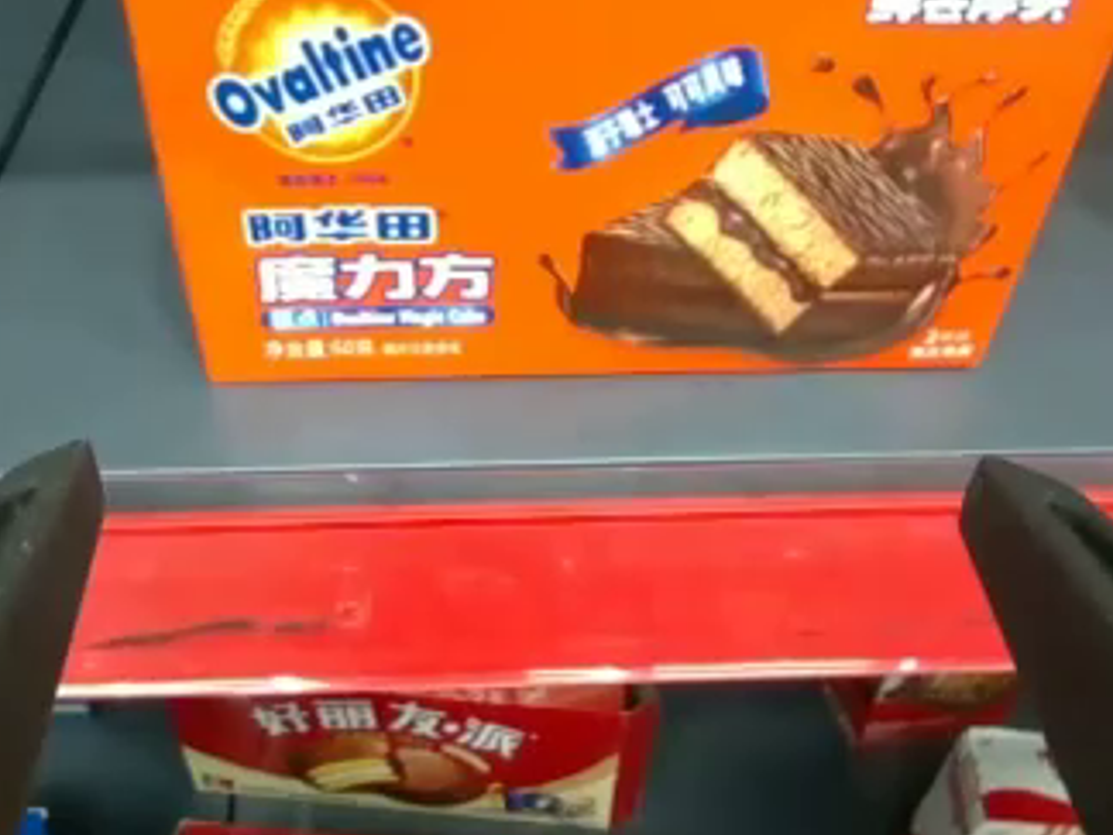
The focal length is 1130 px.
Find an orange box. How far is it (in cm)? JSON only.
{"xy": [578, 135], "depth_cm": 21.1}
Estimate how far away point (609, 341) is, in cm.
24.8
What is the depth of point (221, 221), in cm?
22.4
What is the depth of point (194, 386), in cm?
25.5
